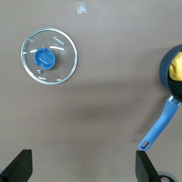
offset from gripper axis to the lid at (49, 56)	left 11.9cm, up 11.9cm
the lid at (49, 56) forward offset from fingertips along the approach axis	33.8cm
